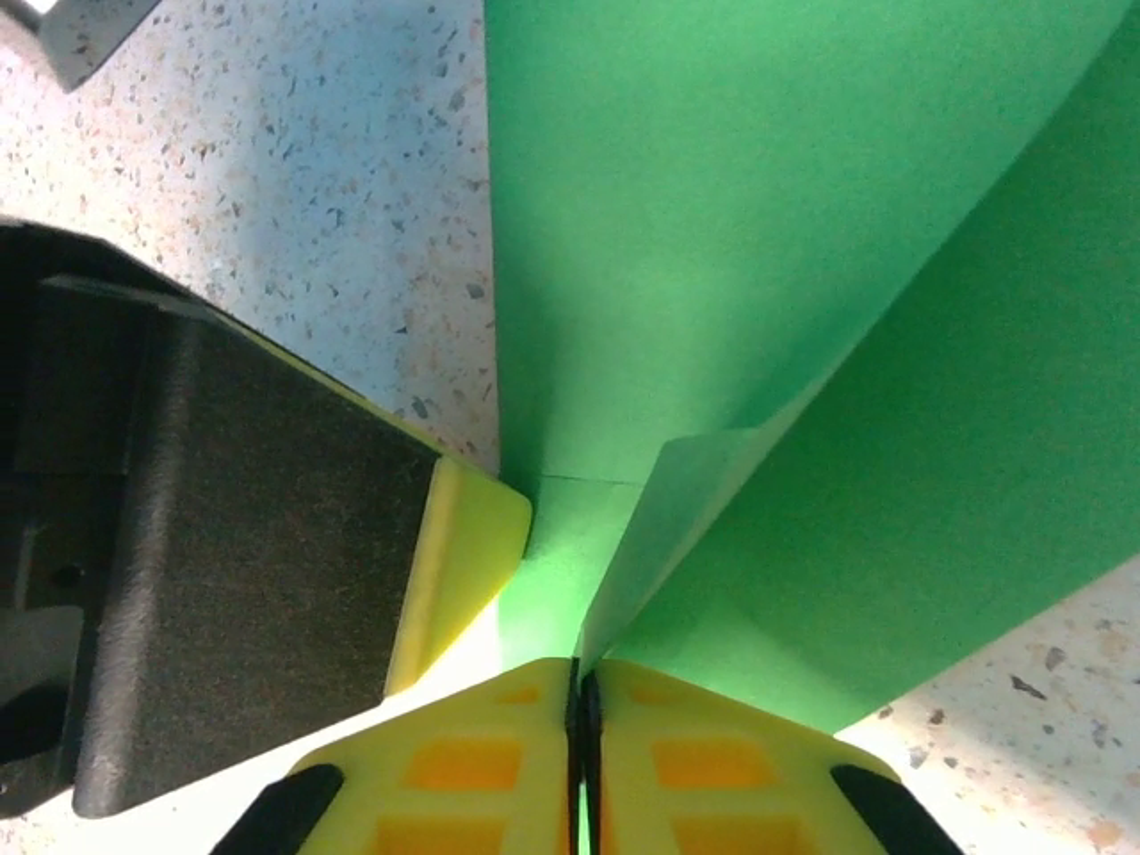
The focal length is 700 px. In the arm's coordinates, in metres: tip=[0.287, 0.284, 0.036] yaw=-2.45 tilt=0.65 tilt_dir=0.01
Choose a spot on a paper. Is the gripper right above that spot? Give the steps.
Paper: pixel (855, 410)
Where the gripper would land: (660, 636)
Gap right in the picture ≈ 0.030 m
Gap up in the picture ≈ 0.038 m
Picture right, in the arm's axes = (cos(yaw), sin(yaw)) = (cos(-2.45), sin(-2.45)) = (-0.770, -0.638)
Picture up, in the arm's axes = (-sin(yaw), cos(yaw)) = (0.638, -0.770)
Move = gap right × picture right + gap up × picture up = 0.030 × (-0.770, -0.638) + 0.038 × (0.638, -0.770) = (0.001, -0.048) m
Goal = tip + move = (0.287, 0.284) + (0.001, -0.048) = (0.288, 0.236) m
Distance to move = √(0.001² + (-0.048)²) = 0.048 m
Lined up (within 0.02 m)? 0.048 ≥ 0.02, so no
